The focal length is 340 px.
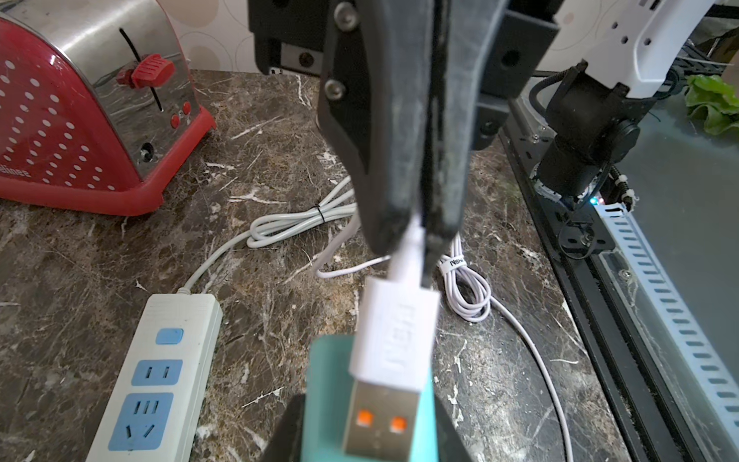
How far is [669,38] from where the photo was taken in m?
0.295

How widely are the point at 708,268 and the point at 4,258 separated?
0.771m

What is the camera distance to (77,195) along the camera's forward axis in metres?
0.350

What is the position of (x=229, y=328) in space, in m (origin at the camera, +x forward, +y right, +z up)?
(0.317, -0.132, -0.085)

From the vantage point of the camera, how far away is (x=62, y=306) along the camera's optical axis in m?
0.316

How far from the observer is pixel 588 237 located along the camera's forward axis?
1.305ft

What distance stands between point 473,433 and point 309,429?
264 millimetres

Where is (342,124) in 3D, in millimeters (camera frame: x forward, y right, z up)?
(103, -9, 31)

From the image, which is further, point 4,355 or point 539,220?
point 539,220

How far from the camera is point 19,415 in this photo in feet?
0.863

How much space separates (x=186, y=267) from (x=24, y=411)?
15.2 centimetres

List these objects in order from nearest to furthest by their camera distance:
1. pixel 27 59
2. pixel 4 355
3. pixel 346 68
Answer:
pixel 346 68, pixel 27 59, pixel 4 355

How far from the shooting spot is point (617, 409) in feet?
0.997

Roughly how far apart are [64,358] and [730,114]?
949mm

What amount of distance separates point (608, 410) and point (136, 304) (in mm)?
440

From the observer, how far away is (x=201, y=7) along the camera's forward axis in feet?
1.874

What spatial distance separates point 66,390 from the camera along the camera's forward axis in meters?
0.276

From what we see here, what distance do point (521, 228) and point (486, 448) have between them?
23.8cm

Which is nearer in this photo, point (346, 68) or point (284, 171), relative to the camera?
point (346, 68)

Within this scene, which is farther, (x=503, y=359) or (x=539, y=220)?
(x=539, y=220)

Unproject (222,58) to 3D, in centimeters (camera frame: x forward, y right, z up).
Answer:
(63.3, -28.3, 31.1)

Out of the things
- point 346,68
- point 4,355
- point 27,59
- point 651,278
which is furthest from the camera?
point 651,278

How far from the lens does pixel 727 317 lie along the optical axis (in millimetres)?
365
